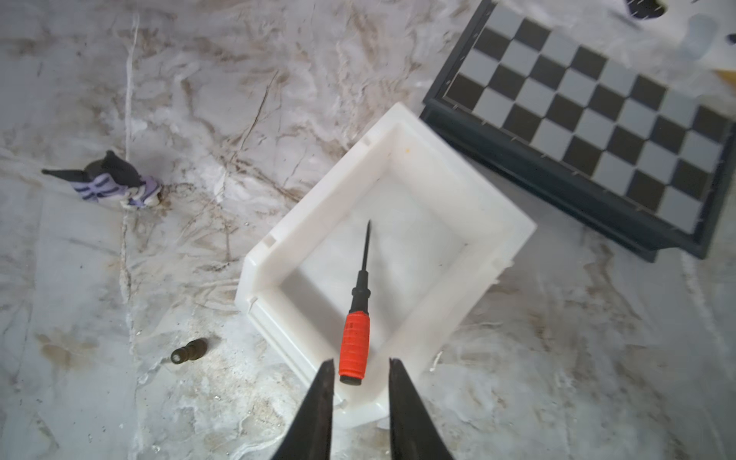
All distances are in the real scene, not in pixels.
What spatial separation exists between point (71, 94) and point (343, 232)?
32.0 cm

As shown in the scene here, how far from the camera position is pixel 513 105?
22.2cm

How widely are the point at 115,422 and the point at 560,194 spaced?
42.0 centimetres

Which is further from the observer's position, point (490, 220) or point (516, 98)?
point (516, 98)

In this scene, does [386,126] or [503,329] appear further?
[503,329]

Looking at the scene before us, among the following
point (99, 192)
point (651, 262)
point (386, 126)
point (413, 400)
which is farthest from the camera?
point (651, 262)

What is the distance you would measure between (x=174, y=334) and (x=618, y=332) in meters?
0.385

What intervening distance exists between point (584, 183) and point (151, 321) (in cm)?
38.3

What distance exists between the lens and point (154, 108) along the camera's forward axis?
0.874 ft

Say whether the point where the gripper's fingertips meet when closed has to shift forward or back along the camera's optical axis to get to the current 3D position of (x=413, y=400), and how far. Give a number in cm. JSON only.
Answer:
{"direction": "back", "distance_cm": 2.2}

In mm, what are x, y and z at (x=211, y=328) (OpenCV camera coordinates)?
(-133, 83, 226)

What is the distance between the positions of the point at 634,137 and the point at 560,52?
0.093m

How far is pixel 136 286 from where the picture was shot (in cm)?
23.3

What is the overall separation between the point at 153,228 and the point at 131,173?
5.0cm

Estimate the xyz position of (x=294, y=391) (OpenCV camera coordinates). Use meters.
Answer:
(-0.057, 0.128, 0.216)

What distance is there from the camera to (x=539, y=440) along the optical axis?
20.7 centimetres

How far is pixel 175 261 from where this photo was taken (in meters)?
0.237

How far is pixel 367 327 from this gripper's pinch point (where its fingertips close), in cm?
7.9

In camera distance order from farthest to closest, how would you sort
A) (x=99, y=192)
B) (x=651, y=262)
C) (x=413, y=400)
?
(x=651, y=262)
(x=99, y=192)
(x=413, y=400)

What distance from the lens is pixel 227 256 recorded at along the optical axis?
238 mm

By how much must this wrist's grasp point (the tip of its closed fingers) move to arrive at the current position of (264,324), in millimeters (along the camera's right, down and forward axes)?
(-68, 13, 86)

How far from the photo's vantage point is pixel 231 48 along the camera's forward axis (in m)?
0.278

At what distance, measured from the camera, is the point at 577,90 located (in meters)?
0.223

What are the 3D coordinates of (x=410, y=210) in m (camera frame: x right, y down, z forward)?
(0.044, -0.014, 0.240)

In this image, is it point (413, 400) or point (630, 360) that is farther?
point (630, 360)

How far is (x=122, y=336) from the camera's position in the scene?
0.225 m

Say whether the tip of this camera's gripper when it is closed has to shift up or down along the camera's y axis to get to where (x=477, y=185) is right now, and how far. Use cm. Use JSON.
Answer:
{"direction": "up", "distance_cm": 7.6}
